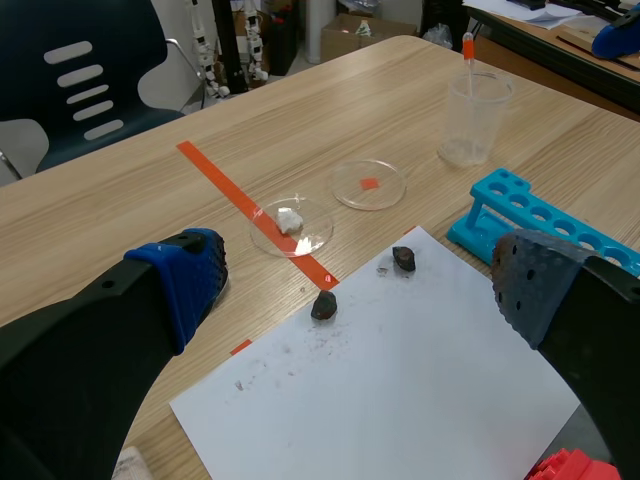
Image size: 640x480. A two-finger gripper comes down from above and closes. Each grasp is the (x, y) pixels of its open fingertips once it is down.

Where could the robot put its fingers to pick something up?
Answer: [[306, 301], [345, 318]]

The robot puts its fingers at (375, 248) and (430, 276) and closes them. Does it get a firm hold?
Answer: Yes

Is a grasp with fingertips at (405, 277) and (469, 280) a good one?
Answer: No

